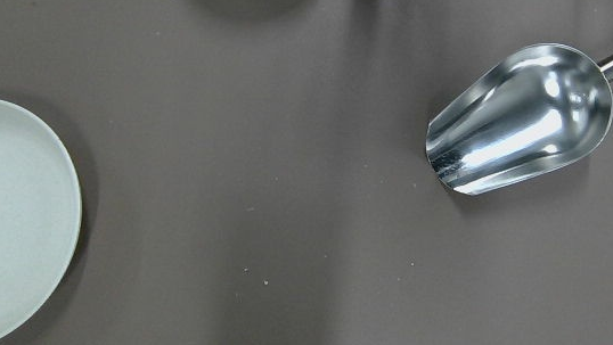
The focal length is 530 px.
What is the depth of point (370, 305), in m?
0.42
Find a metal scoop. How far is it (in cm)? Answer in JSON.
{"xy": [534, 115], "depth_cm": 42.4}
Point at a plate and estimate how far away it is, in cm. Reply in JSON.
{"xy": [38, 189], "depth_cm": 43.7}
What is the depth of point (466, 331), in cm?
41.1
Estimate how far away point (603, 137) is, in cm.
40.3
